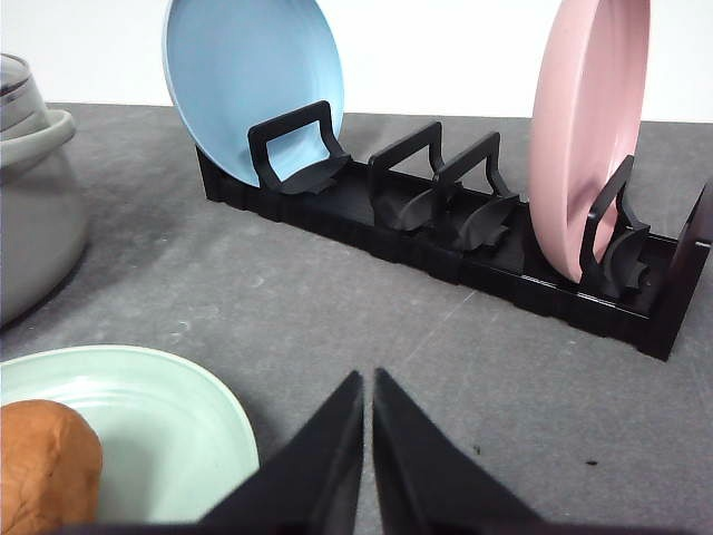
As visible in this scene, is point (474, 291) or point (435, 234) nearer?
point (474, 291)

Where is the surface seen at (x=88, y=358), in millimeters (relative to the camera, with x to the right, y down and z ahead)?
(-150, 50, 274)

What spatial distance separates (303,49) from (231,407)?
383mm

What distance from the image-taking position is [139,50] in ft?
2.411

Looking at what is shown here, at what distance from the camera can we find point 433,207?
0.356 metres

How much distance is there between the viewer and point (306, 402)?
0.275 metres

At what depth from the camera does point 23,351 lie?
0.313m

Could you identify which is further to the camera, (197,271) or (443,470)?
(197,271)

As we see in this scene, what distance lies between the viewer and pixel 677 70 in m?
0.618

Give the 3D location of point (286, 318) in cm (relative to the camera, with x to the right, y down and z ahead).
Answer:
(-5.3, 3.5, 33.5)

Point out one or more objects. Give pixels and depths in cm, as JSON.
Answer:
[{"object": "green plate", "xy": [168, 414], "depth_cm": 25.9}, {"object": "black dish rack", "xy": [446, 223], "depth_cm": 36.1}, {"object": "blue plate", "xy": [251, 84], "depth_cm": 46.8}, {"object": "pink plate", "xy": [585, 124], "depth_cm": 35.6}, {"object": "potato", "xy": [45, 469], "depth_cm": 18.0}]

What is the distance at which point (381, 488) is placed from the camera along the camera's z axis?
103 millimetres

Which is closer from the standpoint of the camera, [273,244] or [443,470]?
[443,470]

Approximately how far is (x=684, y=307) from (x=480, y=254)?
137 millimetres

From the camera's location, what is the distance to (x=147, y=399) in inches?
10.47

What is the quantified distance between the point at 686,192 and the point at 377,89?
0.404 meters

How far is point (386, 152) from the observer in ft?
1.228

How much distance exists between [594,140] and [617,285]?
4.71 inches
